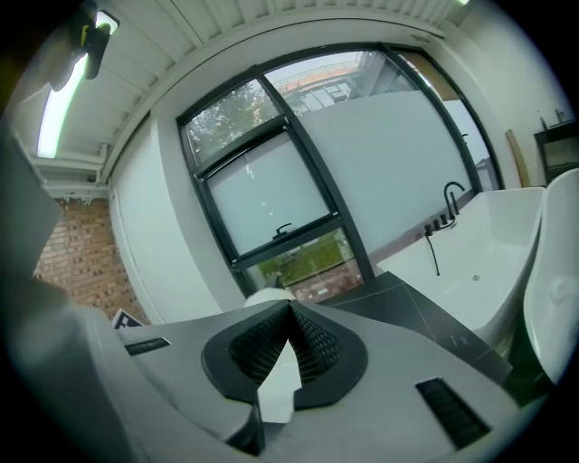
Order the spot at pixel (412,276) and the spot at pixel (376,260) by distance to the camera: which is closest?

spot at pixel (412,276)

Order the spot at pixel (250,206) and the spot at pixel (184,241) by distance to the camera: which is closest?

spot at pixel (184,241)

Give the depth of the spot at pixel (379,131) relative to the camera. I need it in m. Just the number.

1.2

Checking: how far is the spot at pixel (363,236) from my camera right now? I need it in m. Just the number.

1.3

